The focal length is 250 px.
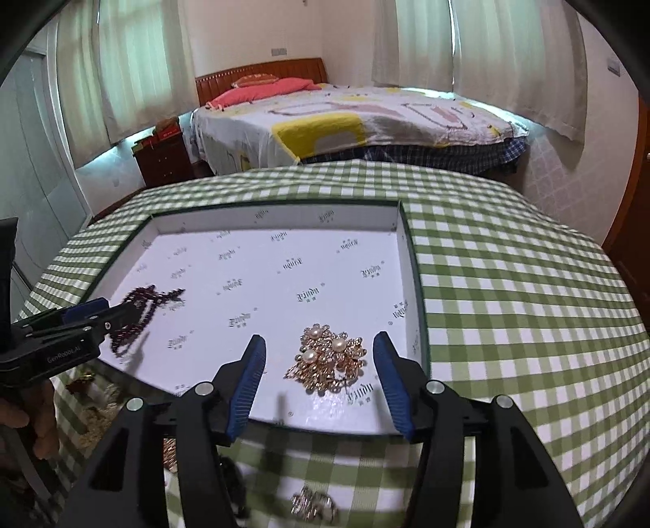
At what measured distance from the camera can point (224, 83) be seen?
1671 millimetres

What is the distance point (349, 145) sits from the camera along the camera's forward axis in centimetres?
50.8

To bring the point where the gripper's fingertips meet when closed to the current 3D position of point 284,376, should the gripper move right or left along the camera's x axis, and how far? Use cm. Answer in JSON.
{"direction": "left", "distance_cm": 2.3}

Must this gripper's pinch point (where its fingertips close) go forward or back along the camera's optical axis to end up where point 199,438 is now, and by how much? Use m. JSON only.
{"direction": "back", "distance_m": 0.077}

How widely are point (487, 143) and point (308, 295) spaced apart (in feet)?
3.495

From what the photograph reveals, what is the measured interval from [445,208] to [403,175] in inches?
6.45

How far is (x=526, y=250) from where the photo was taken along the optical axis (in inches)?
8.64

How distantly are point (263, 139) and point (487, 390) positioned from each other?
54.8 centimetres

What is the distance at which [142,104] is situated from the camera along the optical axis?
1368 mm

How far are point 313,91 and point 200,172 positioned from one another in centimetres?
121.0

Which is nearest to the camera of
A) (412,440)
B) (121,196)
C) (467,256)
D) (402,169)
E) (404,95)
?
(412,440)

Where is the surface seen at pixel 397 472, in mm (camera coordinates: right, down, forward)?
(46, 111, 105)

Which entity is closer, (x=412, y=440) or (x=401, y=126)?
(x=412, y=440)

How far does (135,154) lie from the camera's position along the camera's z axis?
1.422 m

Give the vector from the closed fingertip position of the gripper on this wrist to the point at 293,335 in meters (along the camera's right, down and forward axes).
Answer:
(-0.019, 0.004, 0.049)

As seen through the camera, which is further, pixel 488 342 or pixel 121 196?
pixel 121 196

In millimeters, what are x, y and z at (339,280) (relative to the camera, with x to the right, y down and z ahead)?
(18, 1, 212)

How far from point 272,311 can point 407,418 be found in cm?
14.5

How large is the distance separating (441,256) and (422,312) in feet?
0.357

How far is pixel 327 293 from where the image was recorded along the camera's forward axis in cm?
20.3

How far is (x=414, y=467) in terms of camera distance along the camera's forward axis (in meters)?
0.106

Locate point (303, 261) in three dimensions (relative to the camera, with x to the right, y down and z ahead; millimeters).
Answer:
(-14, -16, 233)

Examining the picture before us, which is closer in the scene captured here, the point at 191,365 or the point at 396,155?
the point at 191,365

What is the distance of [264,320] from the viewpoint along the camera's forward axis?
19.0 centimetres

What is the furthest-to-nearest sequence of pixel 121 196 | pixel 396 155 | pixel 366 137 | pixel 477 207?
1. pixel 121 196
2. pixel 396 155
3. pixel 366 137
4. pixel 477 207

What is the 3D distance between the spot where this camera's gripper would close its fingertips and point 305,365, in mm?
32

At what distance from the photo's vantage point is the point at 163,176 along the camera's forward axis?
1.697 metres
